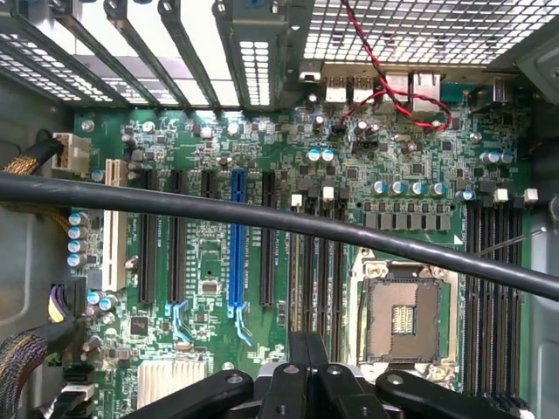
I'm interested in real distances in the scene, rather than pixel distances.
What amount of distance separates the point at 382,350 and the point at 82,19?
0.250 meters

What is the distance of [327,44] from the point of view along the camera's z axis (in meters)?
0.186

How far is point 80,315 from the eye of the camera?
227mm

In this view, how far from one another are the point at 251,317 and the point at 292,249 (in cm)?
5.5

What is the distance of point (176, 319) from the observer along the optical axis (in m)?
0.224

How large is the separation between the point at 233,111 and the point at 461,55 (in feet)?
0.474

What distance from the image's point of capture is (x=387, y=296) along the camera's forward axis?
23.8 centimetres

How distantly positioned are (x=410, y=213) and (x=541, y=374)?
14.2 cm

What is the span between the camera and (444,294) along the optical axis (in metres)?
0.241

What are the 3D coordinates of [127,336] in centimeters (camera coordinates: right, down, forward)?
(-10.4, 8.5, 23.6)

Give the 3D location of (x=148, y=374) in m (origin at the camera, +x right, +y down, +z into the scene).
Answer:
(-0.087, 0.109, 0.229)

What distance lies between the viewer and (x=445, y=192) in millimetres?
242

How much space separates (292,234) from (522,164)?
173 millimetres

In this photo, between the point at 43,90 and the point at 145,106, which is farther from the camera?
the point at 145,106

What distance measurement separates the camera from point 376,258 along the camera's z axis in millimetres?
239

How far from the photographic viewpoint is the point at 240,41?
0.472ft

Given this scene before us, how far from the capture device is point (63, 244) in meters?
0.231

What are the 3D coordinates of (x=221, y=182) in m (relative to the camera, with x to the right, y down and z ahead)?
(-0.040, -0.022, 0.239)

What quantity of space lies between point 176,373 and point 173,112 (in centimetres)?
17.9

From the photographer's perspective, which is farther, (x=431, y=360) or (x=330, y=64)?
(x=431, y=360)

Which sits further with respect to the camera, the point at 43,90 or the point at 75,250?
the point at 75,250
